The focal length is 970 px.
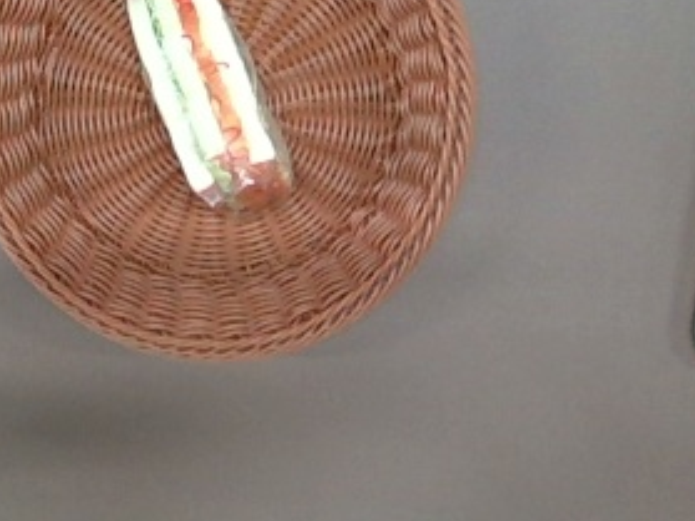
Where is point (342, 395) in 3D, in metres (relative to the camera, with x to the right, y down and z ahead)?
(-0.004, 0.092, 0.657)

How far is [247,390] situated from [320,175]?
154 mm

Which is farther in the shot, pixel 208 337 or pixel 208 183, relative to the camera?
pixel 208 337

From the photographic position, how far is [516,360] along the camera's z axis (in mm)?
665

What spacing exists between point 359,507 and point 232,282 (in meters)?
0.19

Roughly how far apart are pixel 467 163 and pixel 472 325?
107 millimetres

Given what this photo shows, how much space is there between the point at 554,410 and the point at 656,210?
0.481 ft

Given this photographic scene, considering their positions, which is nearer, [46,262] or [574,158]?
[46,262]

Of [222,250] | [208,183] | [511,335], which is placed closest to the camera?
[208,183]

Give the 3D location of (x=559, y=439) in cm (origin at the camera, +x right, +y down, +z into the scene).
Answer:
(14.4, 12.4, 68.2)

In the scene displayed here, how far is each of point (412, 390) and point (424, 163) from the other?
0.16 metres

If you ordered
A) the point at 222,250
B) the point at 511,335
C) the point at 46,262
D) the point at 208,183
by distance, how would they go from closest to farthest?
the point at 208,183 → the point at 46,262 → the point at 222,250 → the point at 511,335

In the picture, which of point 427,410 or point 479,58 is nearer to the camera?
point 479,58

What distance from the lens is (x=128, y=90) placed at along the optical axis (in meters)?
0.58

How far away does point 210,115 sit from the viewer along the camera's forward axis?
1.610ft

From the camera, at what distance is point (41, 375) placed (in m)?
0.63

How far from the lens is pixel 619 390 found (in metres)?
0.68

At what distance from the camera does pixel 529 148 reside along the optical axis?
63.2 cm

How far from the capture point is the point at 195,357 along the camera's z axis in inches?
22.90

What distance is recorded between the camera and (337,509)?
2.221 feet

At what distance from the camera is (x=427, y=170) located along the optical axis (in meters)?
0.58

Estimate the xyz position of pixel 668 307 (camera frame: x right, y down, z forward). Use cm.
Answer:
(20.9, 3.3, 66.7)

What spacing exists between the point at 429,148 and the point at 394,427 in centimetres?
20.0
